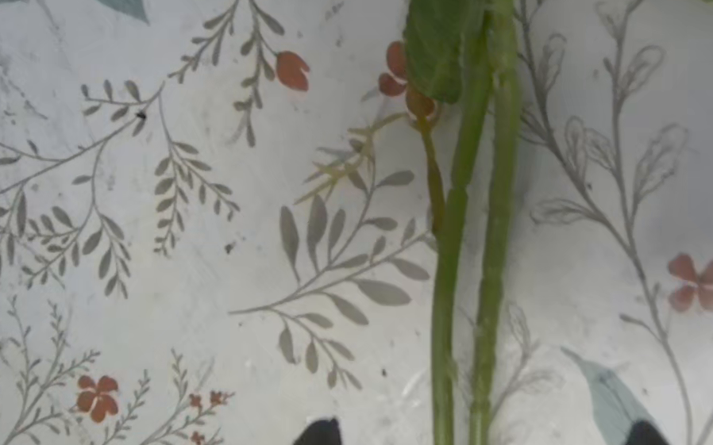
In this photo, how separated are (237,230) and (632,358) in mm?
104

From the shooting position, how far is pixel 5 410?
0.648 feet

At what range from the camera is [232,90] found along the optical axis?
5.71 inches

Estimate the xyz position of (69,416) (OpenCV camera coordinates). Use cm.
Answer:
(-7.9, 5.1, 18.8)

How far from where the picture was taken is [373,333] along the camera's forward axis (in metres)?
0.14

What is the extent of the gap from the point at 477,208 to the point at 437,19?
42 millimetres

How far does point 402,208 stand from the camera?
13.3cm

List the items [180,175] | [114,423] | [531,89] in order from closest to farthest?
[531,89] < [180,175] < [114,423]

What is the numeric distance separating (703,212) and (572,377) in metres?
0.05

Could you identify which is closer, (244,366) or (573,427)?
(573,427)

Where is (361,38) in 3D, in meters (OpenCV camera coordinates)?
(0.002, -0.042, 0.129)

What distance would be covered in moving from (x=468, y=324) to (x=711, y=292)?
0.06 meters

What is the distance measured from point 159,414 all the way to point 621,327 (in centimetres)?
12.9

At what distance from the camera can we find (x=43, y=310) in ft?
0.60

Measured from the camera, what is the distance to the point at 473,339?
0.13 meters

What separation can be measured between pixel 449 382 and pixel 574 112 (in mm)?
70

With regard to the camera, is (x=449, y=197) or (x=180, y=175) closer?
(x=449, y=197)

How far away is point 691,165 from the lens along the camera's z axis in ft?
0.34

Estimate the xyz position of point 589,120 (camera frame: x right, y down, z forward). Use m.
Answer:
(0.052, -0.021, 0.111)

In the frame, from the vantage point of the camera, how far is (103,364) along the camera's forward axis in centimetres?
17.9

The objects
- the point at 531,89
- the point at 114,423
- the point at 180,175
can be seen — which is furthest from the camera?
the point at 114,423

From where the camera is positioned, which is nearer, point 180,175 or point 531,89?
point 531,89

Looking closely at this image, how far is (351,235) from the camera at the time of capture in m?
0.14
